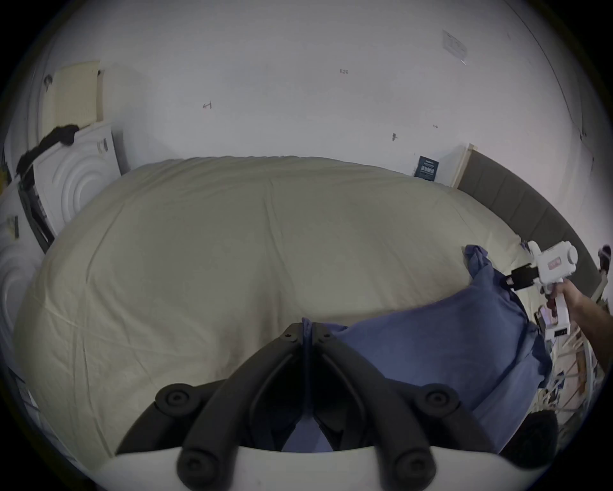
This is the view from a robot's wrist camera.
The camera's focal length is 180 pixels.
What distance separates the point at <259, 165> from the camera?
=> It's about 62.8 cm away.
Looking at this photo, what's the depth of the point at <219, 184>?
=> The camera is 47.4 cm from the point at <219, 184>.
i need the depth for the point at <432, 282>
=> Estimated at 28.5 cm.
Could you check which is nearer to the camera, the point at <296, 317> or the point at <405, 260>?
=> The point at <296, 317>.
Which is closer to the camera if you compare the point at <220, 194> and the point at <453, 340>?
=> The point at <453, 340> is nearer.
